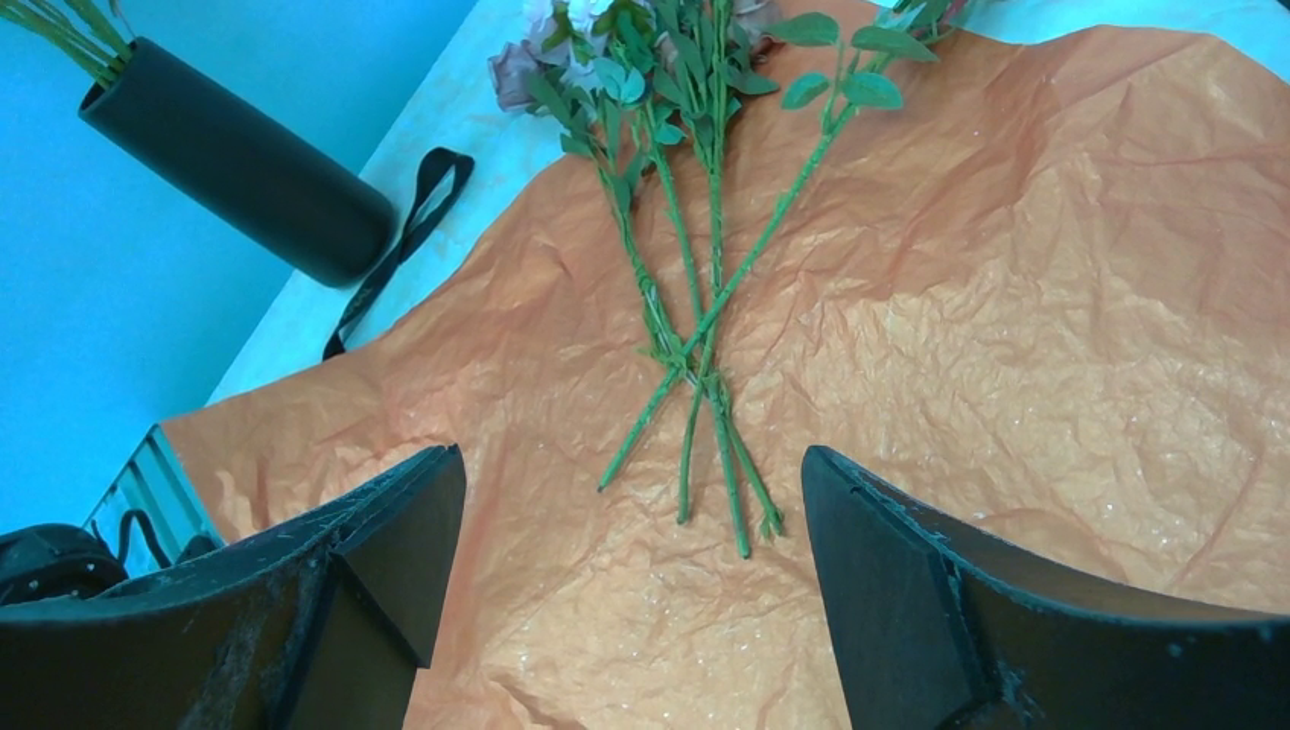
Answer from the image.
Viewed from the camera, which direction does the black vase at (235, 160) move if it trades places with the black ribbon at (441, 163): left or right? Right.
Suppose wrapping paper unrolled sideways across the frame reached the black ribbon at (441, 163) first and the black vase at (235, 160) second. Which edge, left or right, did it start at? Right.
